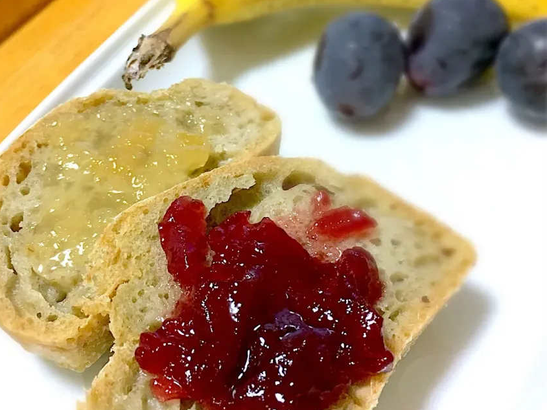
d(the banana stem at (166, 41), the dark purple plum at (358, 65)): 6.5 cm
depth difference (the point at (157, 155) farther than the point at (150, 381)): 4.0 cm
the banana stem at (166, 41) distance from lens: 30.6 cm
camera depth of the dark purple plum at (358, 65): 30.7 cm
depth at the point at (431, 360): 25.9 cm
